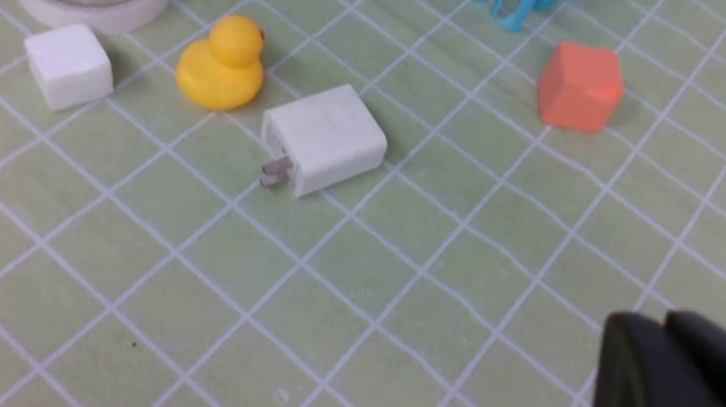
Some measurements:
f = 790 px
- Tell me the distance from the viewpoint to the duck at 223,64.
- 43.6 centimeters
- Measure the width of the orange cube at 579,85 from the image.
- 5.0 centimeters
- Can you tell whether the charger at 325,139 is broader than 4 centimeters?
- yep
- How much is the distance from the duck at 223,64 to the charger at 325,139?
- 7.3 centimeters
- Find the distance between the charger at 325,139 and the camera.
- 41.5 centimeters
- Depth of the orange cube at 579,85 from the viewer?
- 46.2 centimeters
